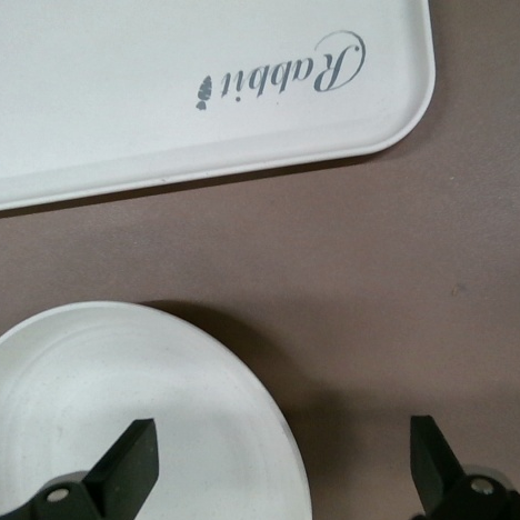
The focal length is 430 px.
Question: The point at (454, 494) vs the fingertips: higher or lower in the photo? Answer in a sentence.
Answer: The point at (454, 494) is lower in the photo.

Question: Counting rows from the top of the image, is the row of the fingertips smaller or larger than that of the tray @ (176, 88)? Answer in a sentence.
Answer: The row number is larger for the fingertips.

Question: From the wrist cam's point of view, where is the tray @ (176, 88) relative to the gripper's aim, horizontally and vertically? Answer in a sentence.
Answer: Slide 0.058 m to the left and 0.145 m up.

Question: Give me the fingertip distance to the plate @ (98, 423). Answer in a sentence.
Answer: It measures 0.125 m.

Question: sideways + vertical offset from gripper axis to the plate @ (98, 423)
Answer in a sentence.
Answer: Aligning the claw with the plate @ (98, 423) in the gripper frame takes 0.104 m to the left and 0.031 m down.

